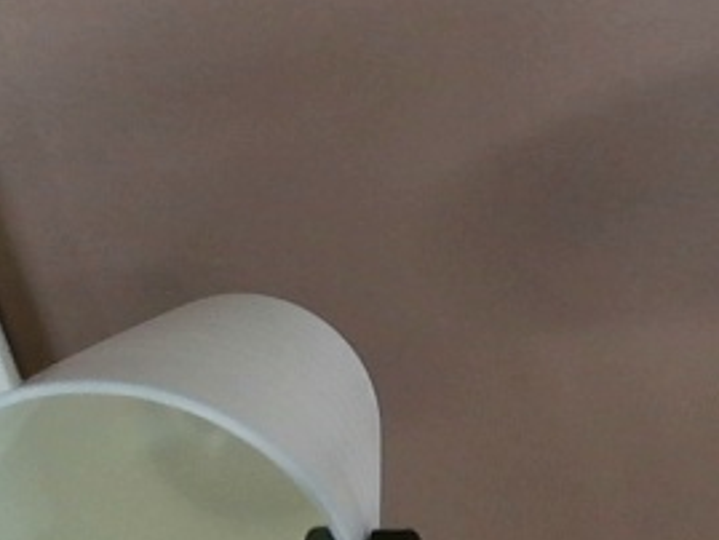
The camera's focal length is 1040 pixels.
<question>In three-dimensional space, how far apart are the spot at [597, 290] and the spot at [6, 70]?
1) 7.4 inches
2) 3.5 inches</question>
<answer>1)</answer>
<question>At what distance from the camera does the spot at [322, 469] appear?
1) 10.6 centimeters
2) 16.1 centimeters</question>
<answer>2)</answer>
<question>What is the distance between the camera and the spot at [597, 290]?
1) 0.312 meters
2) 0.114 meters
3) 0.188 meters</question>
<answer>1)</answer>
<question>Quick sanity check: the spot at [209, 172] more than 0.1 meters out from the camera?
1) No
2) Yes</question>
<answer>2)</answer>
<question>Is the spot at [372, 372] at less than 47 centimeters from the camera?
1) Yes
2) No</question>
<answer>1)</answer>
